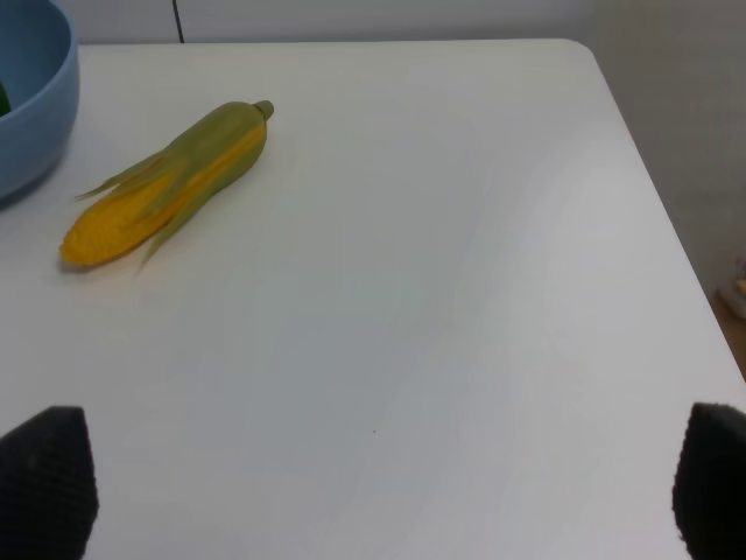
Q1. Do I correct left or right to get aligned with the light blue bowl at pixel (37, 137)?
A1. left

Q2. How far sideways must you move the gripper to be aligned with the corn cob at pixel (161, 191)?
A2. left: 14.1 cm

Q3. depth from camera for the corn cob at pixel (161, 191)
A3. 46.6 cm

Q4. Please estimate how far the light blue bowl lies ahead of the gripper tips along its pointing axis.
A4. 35.8 cm

